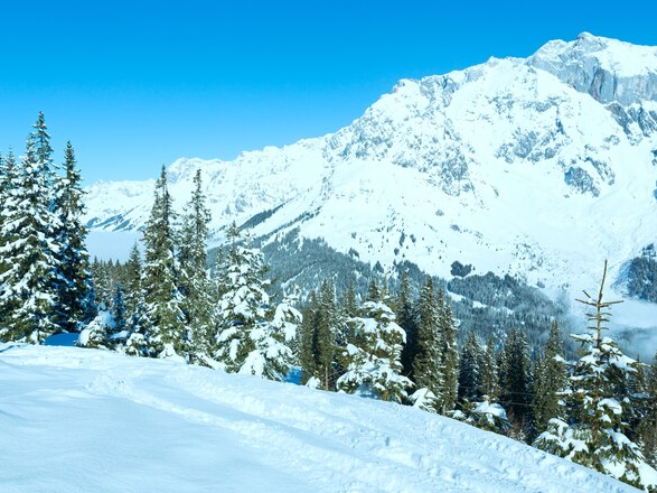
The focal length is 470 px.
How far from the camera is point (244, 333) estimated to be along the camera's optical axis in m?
27.2

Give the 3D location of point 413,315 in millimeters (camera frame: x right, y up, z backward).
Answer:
(10653, -8645, -59558)

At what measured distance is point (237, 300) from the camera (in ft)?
88.6

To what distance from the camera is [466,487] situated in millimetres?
10517

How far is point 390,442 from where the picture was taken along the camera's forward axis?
12.4 m

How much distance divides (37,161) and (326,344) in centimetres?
3903

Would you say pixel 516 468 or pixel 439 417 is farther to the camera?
pixel 439 417

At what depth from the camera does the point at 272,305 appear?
28378 mm

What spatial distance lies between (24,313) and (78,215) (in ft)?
34.8

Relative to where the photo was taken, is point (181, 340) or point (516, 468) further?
point (181, 340)

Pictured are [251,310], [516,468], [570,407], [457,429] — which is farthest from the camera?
[251,310]

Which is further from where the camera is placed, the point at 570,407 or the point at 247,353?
the point at 247,353

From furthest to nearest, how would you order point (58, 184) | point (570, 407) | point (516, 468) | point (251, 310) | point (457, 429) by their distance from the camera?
point (58, 184), point (251, 310), point (570, 407), point (457, 429), point (516, 468)

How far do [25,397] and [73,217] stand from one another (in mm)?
26267

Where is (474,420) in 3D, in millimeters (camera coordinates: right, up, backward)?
(8889, -10647, -29073)

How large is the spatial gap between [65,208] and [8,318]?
10.4 m

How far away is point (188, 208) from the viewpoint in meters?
33.2

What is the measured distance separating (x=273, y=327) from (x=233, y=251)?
16.4 ft

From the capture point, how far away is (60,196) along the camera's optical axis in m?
35.1

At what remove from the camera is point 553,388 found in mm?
59389

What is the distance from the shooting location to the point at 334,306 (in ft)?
218

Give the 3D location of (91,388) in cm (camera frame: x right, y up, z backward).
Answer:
(-750, -448, -1492)

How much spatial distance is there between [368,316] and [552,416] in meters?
41.1
